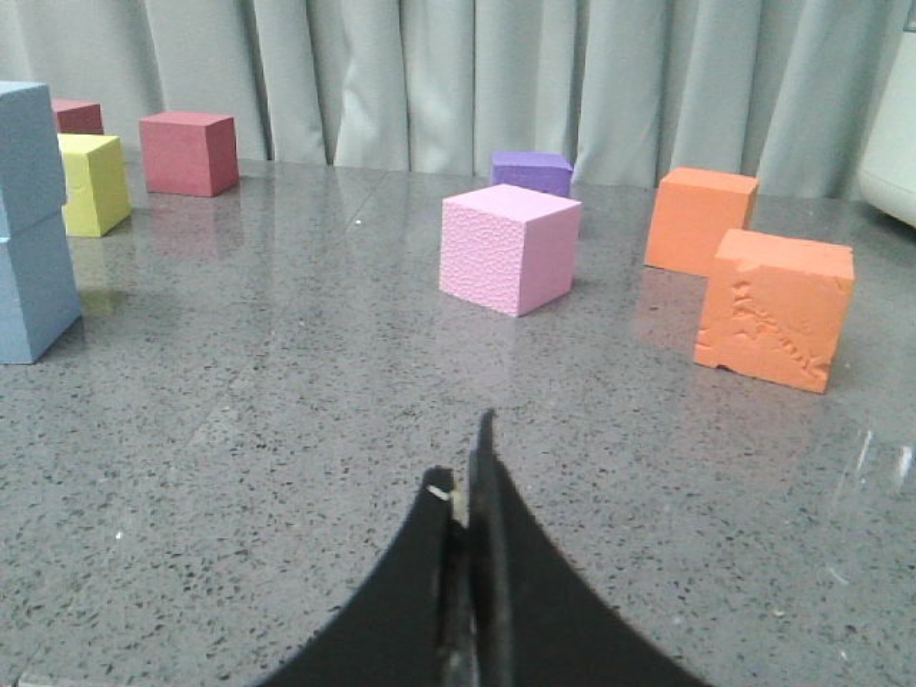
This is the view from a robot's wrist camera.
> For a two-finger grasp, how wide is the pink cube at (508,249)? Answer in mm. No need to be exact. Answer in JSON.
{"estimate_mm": 83}
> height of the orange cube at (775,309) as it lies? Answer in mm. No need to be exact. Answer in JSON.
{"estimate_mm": 60}
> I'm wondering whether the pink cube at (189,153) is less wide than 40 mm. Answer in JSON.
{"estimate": false}
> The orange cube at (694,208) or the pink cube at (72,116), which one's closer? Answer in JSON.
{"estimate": "orange cube"}
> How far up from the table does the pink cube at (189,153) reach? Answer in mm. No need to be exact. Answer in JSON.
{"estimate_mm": 61}
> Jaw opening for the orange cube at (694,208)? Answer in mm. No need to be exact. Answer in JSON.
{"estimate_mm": 56}
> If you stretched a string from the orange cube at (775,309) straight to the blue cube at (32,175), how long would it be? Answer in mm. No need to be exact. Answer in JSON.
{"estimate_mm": 356}
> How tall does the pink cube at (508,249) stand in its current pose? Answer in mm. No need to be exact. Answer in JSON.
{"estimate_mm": 59}
